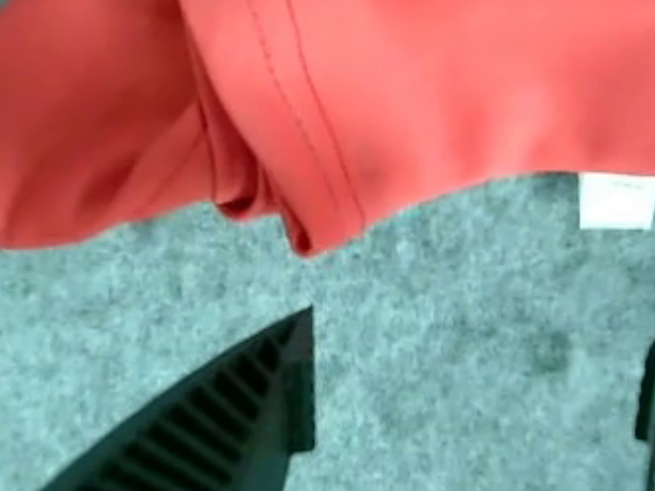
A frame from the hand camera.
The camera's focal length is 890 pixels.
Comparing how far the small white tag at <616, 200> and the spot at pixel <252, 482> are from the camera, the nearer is the spot at pixel <252, 482>.
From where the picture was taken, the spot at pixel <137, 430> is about 102 mm away.
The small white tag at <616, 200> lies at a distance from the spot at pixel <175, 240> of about 95 mm.
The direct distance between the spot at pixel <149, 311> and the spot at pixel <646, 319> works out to 109 mm.
